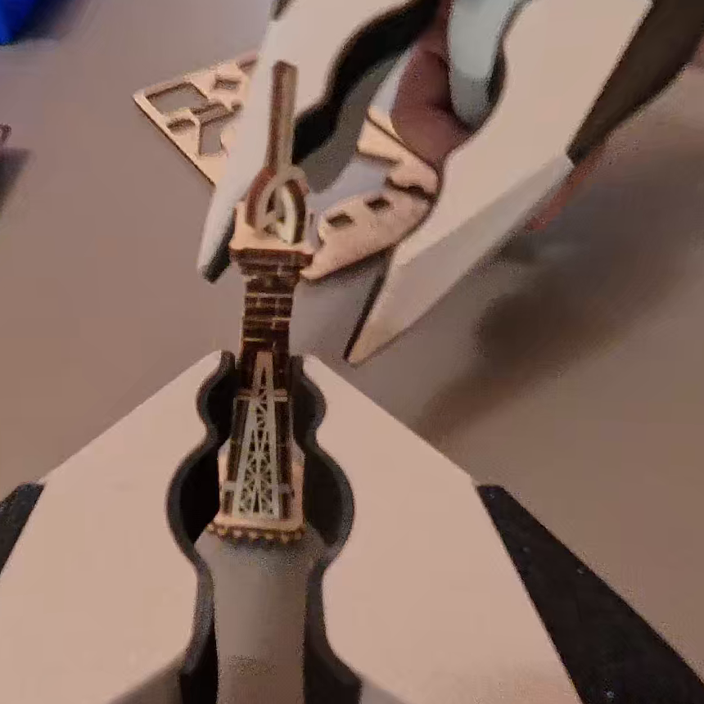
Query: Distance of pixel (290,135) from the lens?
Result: 135 mm
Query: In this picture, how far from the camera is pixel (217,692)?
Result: 144 mm
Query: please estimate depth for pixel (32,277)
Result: 253 mm
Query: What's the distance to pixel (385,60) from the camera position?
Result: 187 mm
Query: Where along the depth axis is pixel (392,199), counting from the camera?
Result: 285 mm
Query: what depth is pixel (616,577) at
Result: 181 mm
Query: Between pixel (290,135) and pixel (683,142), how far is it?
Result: 244 mm
